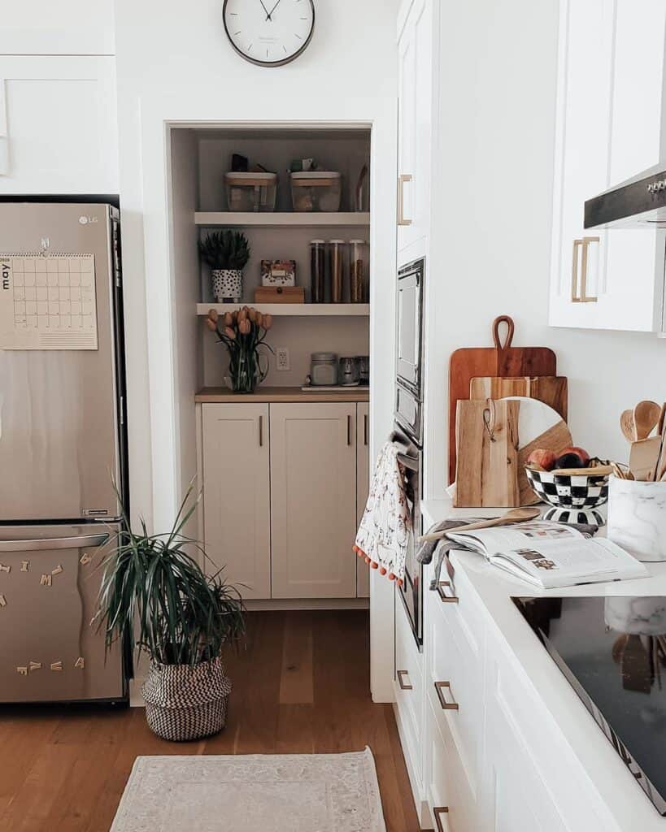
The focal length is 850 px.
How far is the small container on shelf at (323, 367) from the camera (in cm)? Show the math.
Edges: (323, 352), (323, 386)
Real size parallel to the image plane ≈ 16.1 cm
Size in the image = 386 - 352 = 34 px
Distance = focal length × real size / size in the image = 850 × 16.1 / 34 = 402.5 cm
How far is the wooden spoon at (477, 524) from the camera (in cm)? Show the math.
Edges: (420, 537), (539, 512)
Real size parallel to the image plane ≈ 26.4 cm
Size in the image = √((539 - 420)² + (537 - 512)²) = 122 px
Distance = focal length × real size / size in the image = 850 × 26.4 / 122 = 183.9 cm
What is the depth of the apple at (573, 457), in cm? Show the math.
Edges: (556, 459), (590, 459)
Real size parallel to the image plane ≈ 7.4 cm
Size in the image = 590 - 556 = 34 px
Distance = focal length × real size / size in the image = 850 × 7.4 / 34 = 185.0 cm
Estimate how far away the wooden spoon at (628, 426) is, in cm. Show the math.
Edges: (625, 410), (630, 442)
Real size parallel to the image plane ≈ 6.9 cm
Size in the image = √((630 - 625)² + (442 - 410)²) = 32 px
Distance = focal length × real size / size in the image = 850 × 6.9 / 32 = 183.3 cm
